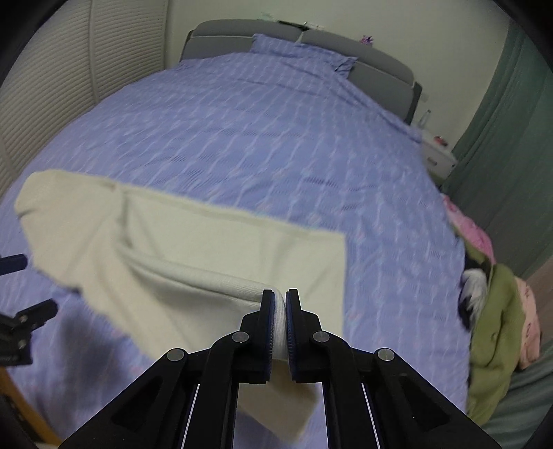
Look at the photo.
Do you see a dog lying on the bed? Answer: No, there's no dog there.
Which one's further back, the bedspread near x=262, y=137 or the point near x=194, y=249? Answer: bedspread
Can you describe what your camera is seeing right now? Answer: I see a bed with a bluish-purple patterned cover and a grey headboard, with a cream-coloured piece of fabric spread on it and my black gripper holding part of that fabric.
From where the camera is, is the point at x=373, y=320 the more distant one compared to the point at x=264, y=110? Yes or no? Answer: No
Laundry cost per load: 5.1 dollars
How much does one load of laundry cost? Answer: One load of laundry costs 5.1 dollars.
If I'm looking through this camera, how far away is the point at x=415, y=143 (mm)? Number only. Answer: 914
Next: depth of the point at x=314, y=221 minus depth of the point at x=345, y=297. Report lengths in mm. Number only. Answer: 72
